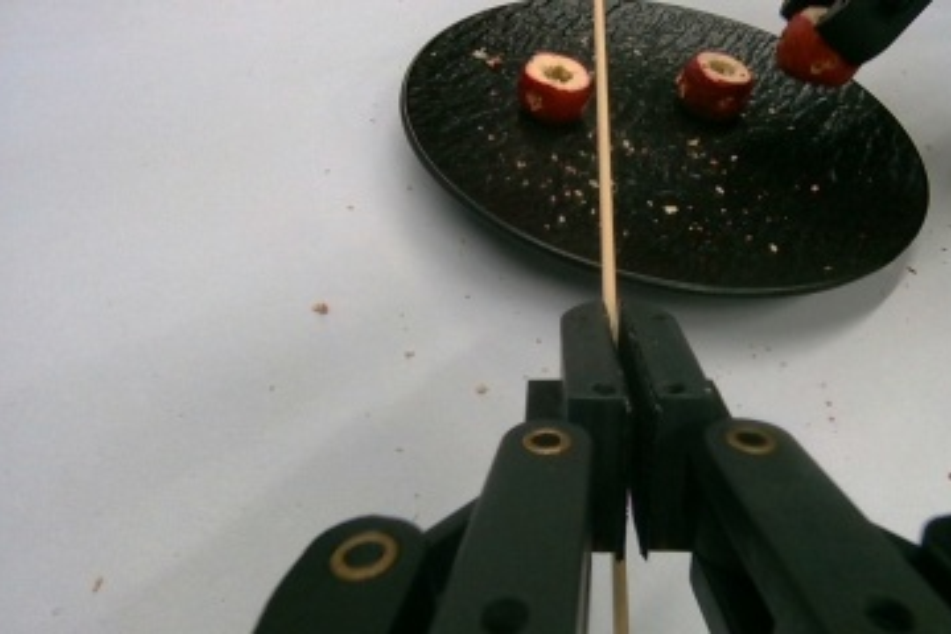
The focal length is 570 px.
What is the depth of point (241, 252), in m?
0.184
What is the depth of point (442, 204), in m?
0.210
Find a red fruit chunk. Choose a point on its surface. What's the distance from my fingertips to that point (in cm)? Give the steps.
Where the fingertips would meet: pixel (604, 350), depth ≈ 11.2 cm
Red fruit chunk: pixel (553, 85), depth ≈ 22.2 cm
Ahead = object depth - fingertip depth = 22.2 - 11.2 = 11.0 cm
Right of the fingertips ≈ -0.9 cm
Down from the fingertips ≈ -9.6 cm
Total distance = √(ahead² + right² + down²) = √(11.0² + (-0.9)² + (-9.6)²) = 14.6 cm
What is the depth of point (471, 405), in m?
0.157
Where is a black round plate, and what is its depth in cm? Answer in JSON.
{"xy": [772, 204], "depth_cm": 21.6}
